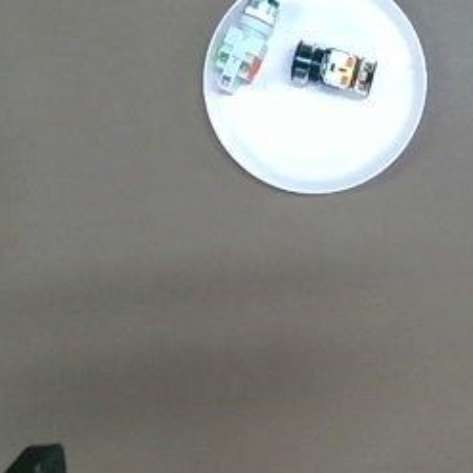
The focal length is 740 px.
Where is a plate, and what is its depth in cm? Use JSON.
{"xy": [305, 140], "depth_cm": 63.0}
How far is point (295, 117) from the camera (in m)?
0.628
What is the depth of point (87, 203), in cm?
64.2
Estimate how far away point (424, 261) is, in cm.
63.7
